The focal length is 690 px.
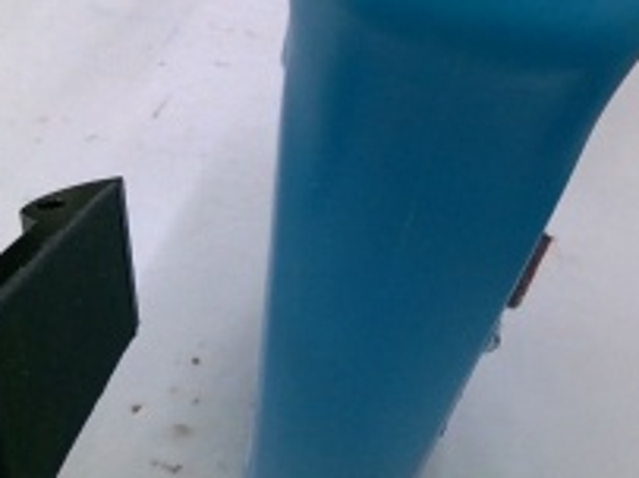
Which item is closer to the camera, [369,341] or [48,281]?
[48,281]

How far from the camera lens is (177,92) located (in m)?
0.291

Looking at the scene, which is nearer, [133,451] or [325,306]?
[325,306]

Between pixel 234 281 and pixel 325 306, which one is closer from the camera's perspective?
pixel 325 306

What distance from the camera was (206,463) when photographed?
192 millimetres

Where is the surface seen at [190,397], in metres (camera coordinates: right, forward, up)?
(-0.037, 0.203, -0.046)

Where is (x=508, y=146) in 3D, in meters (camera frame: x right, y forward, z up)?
(0.023, 0.082, 0.011)

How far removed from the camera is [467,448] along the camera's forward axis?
20.2 cm

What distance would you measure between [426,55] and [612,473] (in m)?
0.173

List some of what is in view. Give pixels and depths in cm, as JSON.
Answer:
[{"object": "bottle", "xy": [467, 139], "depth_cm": 8.2}]

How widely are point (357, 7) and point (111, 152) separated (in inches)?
8.13

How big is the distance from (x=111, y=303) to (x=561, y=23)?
0.230 ft

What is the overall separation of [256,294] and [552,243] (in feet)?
0.379

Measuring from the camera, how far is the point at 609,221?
0.889ft

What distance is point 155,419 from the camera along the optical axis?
198 mm

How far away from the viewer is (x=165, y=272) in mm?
231

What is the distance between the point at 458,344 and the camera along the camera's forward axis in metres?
0.113

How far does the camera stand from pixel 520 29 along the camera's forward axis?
71mm
